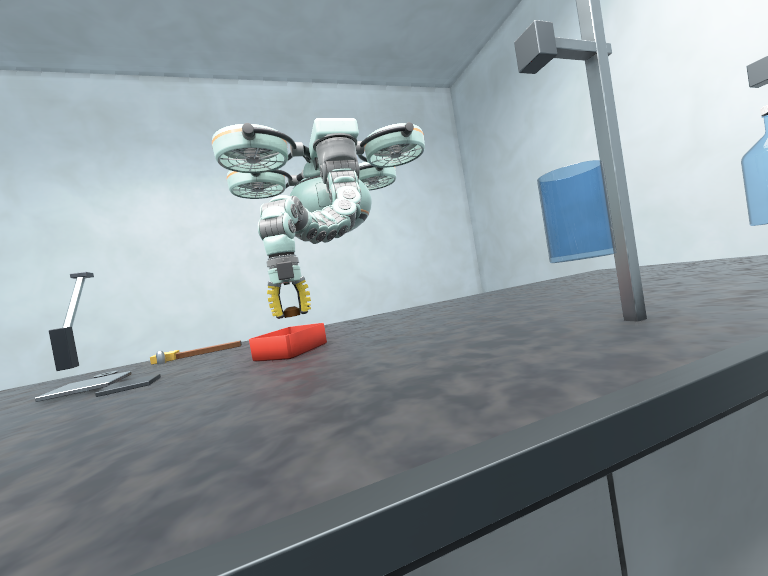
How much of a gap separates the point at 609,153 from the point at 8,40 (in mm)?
3988

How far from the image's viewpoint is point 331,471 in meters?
0.245

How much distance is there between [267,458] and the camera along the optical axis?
0.282 meters

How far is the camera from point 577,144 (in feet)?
8.277

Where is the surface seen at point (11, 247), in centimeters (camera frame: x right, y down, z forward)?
(-302.6, -32.9, 258.9)

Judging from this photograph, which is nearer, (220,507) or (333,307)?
(220,507)

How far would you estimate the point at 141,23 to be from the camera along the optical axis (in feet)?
7.883

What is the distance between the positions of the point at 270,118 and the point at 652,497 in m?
3.796

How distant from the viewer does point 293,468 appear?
10.16 inches

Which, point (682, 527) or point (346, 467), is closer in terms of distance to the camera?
point (346, 467)

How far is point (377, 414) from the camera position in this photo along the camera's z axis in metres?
0.336

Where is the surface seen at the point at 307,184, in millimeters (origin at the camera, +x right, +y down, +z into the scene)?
(-280, -378, 1165)

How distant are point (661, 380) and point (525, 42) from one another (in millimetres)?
504

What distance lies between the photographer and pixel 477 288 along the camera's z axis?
3.982 meters

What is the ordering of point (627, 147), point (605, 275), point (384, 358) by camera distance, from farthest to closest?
point (627, 147) → point (605, 275) → point (384, 358)

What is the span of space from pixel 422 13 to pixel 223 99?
201.0 cm

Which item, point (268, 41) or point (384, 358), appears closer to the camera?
point (384, 358)

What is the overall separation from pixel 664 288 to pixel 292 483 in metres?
0.979

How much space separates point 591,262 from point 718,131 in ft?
3.489

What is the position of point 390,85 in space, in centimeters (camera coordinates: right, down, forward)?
(7.5, -234.3, 368.9)

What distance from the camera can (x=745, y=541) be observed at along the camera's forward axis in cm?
78.2

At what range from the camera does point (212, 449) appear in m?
0.318

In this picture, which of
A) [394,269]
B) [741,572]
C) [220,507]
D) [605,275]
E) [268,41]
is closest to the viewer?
[220,507]
